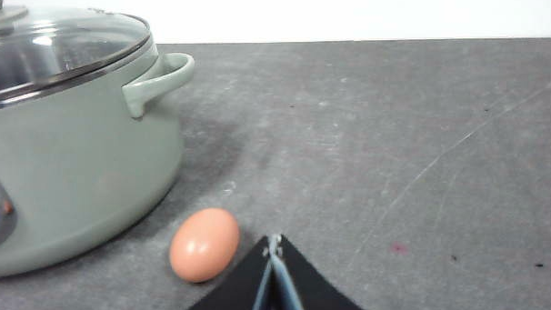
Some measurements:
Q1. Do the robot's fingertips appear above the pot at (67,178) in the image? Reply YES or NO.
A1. NO

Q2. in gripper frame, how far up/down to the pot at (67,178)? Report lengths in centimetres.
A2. Down by 3.1 cm

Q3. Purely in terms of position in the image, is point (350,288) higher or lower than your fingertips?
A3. Lower

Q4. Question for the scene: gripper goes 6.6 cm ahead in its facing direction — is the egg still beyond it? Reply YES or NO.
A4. YES

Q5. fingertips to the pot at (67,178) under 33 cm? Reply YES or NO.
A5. YES

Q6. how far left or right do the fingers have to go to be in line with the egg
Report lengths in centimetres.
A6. Left by 4.6 cm

